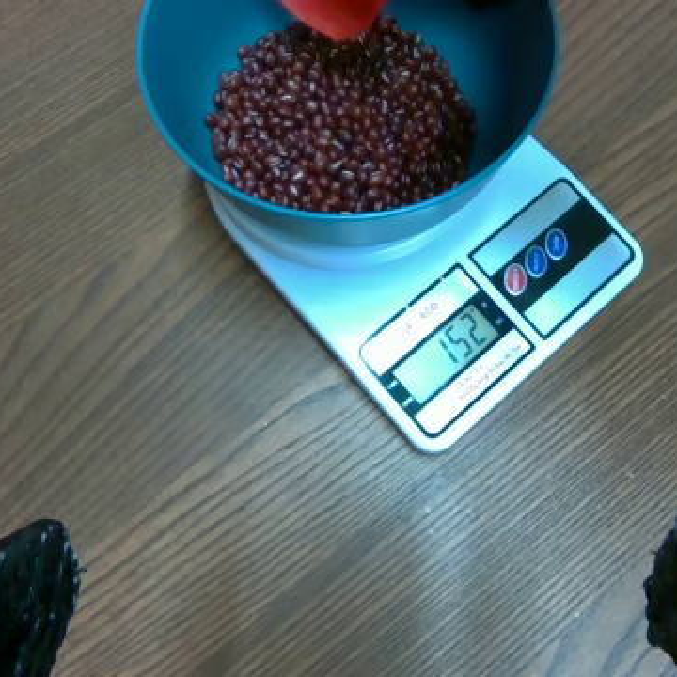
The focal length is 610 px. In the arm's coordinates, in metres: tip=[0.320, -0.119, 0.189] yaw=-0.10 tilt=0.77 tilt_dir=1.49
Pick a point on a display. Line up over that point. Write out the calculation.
Display: pixel (440, 358)
Spot straight below the gripper: (380, 546)
Error right in the image ~ 0.029 m
Error up in the image ~ 0.084 m
Image right, in the arm's axes = (cos(yaw), sin(yaw)) = (cos(-0.10), sin(-0.10)) = (0.995, -0.100)
Image up, in the arm's axes = (-sin(yaw), cos(yaw)) = (0.100, 0.995)
Move = error right * image right + error up * image up = 0.029 * (0.995, -0.100) + 0.084 * (0.100, 0.995) = (0.037, 0.081) m
Target = tip + move = (0.320, -0.119) + (0.037, 0.081) = (0.357, -0.038) m
Length of the move = sqrt(0.037**2 + 0.081**2) = 0.089 m
Already lined up (within 0.02 m)? 0.089 >= 0.02, so no
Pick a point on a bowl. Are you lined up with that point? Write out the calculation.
Bowl: pixel (495, 38)
Spot straight below the gripper: (380, 546)
Error right in the image ~ 0.053 m
Error up in the image ~ 0.225 m
Image right, in the arm's axes = (cos(yaw), sin(yaw)) = (cos(-0.10), sin(-0.10)) = (0.995, -0.100)
Image up, in the arm's axes = (-sin(yaw), cos(yaw)) = (0.100, 0.995)
Move = error right * image right + error up * image up = 0.053 * (0.995, -0.100) + 0.225 * (0.100, 0.995) = (0.075, 0.219) m
Target = tip + move = (0.320, -0.119) + (0.075, 0.219) = (0.395, 0.100) m
Length of the move = sqrt(0.075**2 + 0.219**2) = 0.231 m
Lined up (within 0.02 m)? 0.231 >= 0.02, so no
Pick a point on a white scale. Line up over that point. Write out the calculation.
White scale: pixel (444, 309)
Spot straight below the gripper: (380, 546)
Error right in the image ~ 0.030 m
Error up in the image ~ 0.109 m
Image right, in the arm's axes = (cos(yaw), sin(yaw)) = (cos(-0.10), sin(-0.10)) = (0.995, -0.100)
Image up, in the arm's axes = (-sin(yaw), cos(yaw)) = (0.100, 0.995)
Move = error right * image right + error up * image up = 0.030 * (0.995, -0.100) + 0.109 * (0.100, 0.995) = (0.041, 0.105) m
Target = tip + move = (0.320, -0.119) + (0.041, 0.105) = (0.361, -0.014) m
Length of the move = sqrt(0.041**2 + 0.105**2) = 0.113 m
Already lined up (within 0.02 m)? 0.113 >= 0.02, so no
